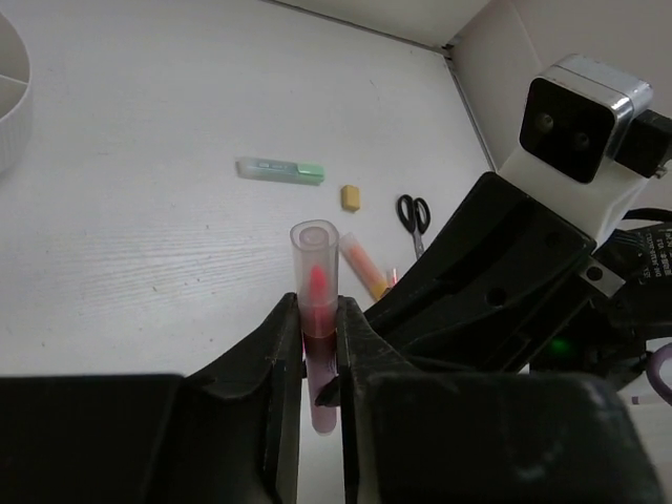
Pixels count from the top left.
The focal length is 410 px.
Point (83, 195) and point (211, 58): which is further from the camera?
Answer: Point (211, 58) is deeper.
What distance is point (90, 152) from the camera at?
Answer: Depth: 402 millimetres.
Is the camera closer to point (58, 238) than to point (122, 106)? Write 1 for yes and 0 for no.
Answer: 1
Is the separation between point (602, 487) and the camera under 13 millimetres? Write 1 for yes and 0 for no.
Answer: 0
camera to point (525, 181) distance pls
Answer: Looks like 192 millimetres.
